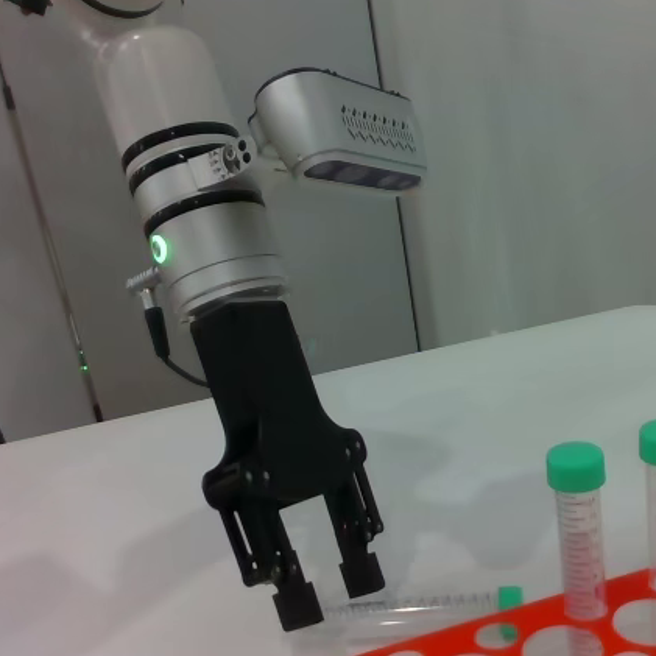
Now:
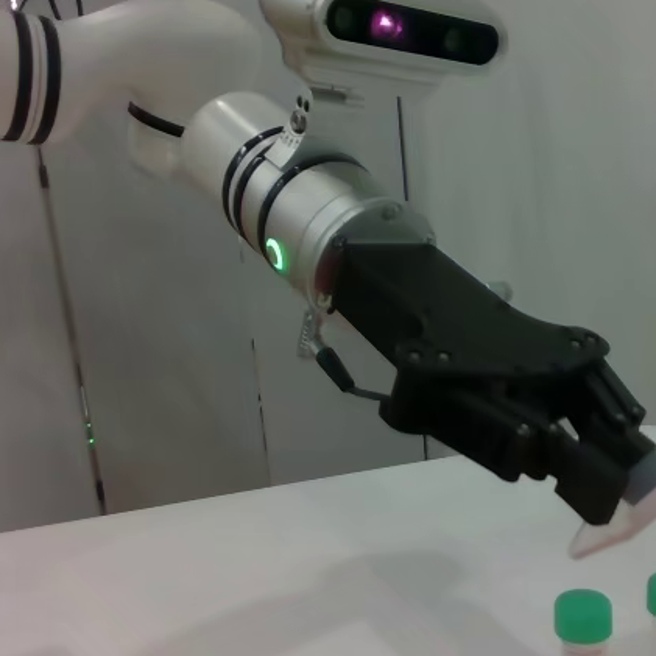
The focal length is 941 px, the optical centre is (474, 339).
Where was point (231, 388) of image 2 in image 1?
hidden
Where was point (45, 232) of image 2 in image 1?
[17, 158]
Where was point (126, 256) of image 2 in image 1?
[102, 178]
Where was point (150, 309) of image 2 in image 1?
[131, 231]
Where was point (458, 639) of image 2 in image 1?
[458, 515]
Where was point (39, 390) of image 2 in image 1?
[27, 319]
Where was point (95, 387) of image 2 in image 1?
[84, 313]
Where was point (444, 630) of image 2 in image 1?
[443, 508]
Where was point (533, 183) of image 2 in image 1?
[512, 73]
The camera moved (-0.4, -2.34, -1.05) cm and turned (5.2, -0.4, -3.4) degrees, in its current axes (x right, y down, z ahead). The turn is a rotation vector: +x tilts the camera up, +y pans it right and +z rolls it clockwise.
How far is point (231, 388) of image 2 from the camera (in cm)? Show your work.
Match in image 1: hidden, so can't triangulate
Depth ≈ 225.3 cm
